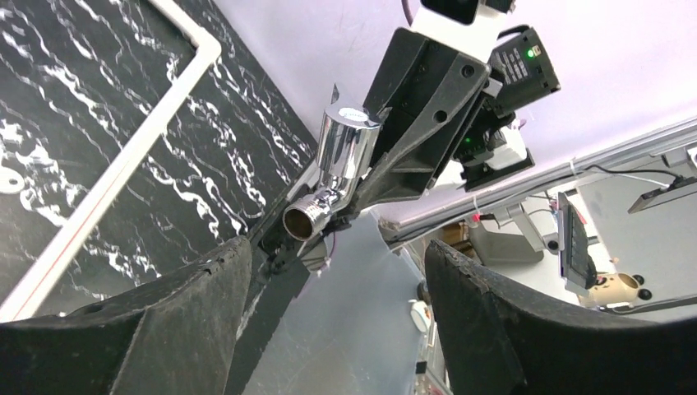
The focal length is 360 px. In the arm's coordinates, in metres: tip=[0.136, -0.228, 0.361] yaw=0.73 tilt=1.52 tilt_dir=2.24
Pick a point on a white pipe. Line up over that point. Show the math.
White pipe: pixel (22, 302)
Going straight down, the gripper lands at: (42, 353)
Gap right in the picture ≈ -0.036 m
Gap up in the picture ≈ 0.035 m
Picture right, in the arm's axes = (cos(yaw), sin(yaw)) = (cos(0.73), sin(0.73)) = (0.745, 0.667)
Picture up, in the arm's axes = (-sin(yaw), cos(yaw)) = (-0.667, 0.745)
Move = gap right · picture right + gap up · picture up = -0.036 · (0.745, 0.667) + 0.035 · (-0.667, 0.745) = (-0.050, 0.002) m
Goal = tip + move = (0.136, -0.228) + (-0.050, 0.002) = (0.086, -0.226) m
Distance to move = √((-0.050)² + 0.002²) = 0.050 m
Lined up before moving (within 0.02 m)? 0.050 ≥ 0.02, so no
